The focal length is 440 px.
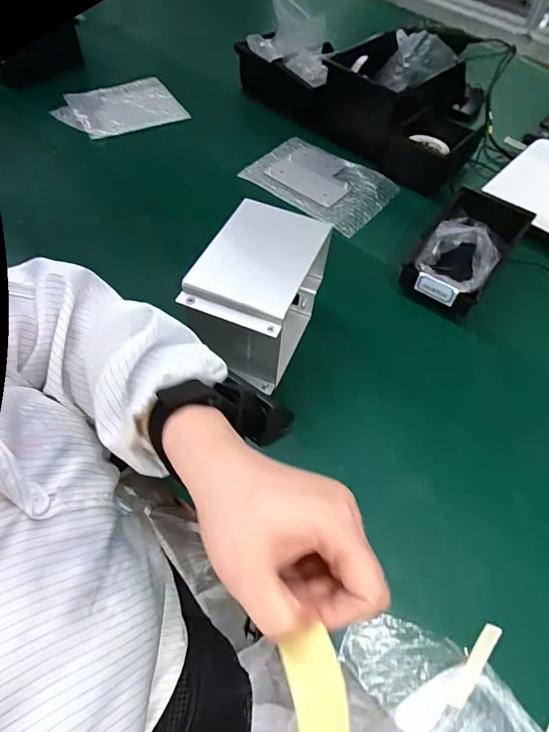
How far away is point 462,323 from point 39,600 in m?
0.531

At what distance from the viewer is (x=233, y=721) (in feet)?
1.219

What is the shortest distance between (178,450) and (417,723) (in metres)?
0.294

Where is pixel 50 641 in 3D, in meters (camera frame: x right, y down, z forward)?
(-0.114, 0.140, 0.226)

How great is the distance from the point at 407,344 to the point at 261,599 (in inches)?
17.77

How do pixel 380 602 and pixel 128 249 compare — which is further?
pixel 128 249

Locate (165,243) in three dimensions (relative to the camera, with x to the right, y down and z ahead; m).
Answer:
(-0.165, -0.186, 0.674)

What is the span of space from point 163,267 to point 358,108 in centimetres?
43.1

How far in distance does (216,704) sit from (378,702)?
0.129 meters

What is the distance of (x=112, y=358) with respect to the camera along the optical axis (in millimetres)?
309

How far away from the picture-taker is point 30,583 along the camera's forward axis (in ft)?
0.768

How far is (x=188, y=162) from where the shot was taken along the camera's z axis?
71.2cm

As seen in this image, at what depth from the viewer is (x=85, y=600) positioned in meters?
0.250

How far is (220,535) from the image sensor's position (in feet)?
0.723

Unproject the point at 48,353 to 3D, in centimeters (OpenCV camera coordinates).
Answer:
(-17.3, -0.9, 34.0)

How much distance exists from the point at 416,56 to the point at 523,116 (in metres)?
0.283

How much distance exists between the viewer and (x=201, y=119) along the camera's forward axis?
95.3 cm

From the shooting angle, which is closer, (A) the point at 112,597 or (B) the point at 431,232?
(A) the point at 112,597

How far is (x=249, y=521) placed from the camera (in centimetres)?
21.9

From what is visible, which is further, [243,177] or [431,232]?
[243,177]

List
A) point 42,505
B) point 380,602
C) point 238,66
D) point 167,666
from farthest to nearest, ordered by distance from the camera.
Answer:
point 238,66 → point 167,666 → point 42,505 → point 380,602

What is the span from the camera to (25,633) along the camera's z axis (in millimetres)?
219

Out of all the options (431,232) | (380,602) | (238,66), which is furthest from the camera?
(238,66)
